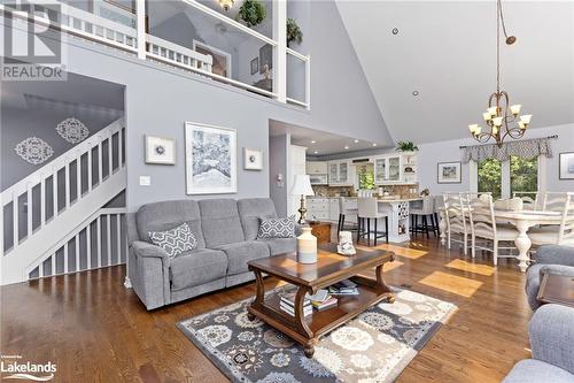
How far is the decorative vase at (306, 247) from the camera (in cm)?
218.2
